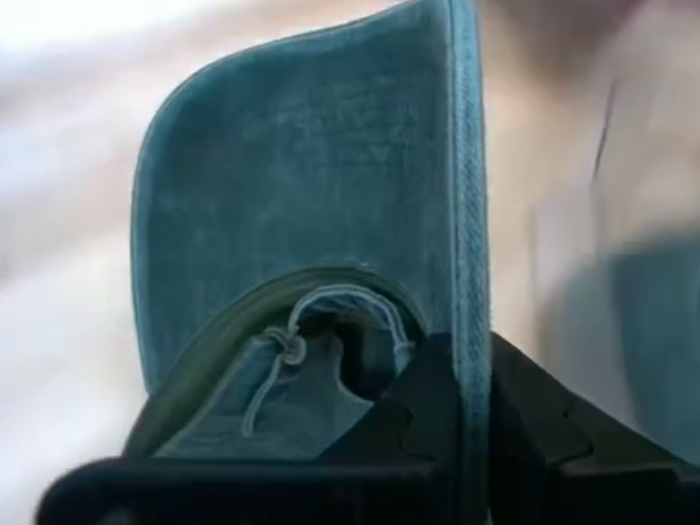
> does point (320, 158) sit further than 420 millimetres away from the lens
No
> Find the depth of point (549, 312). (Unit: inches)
~13.2 inches
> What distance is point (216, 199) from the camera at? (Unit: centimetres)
~19.5 centimetres
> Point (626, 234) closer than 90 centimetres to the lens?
Yes
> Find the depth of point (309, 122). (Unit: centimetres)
~17.5 centimetres
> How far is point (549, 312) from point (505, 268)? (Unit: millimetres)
~42 millimetres
